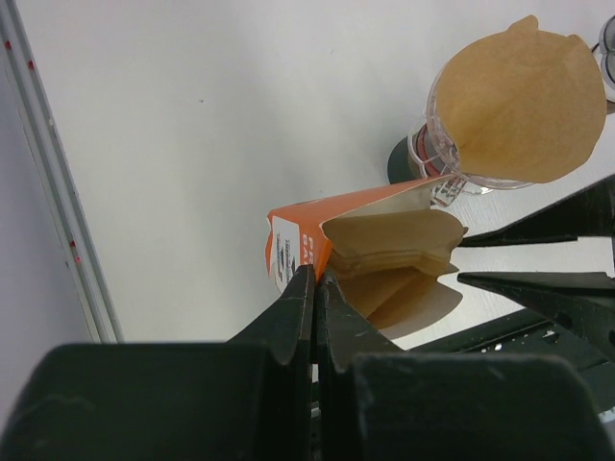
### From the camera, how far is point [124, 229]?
47.5cm.

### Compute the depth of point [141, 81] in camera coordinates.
48.1cm.

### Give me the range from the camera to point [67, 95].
48.3cm.

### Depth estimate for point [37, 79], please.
49.5cm.

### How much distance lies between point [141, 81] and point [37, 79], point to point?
14.7cm.

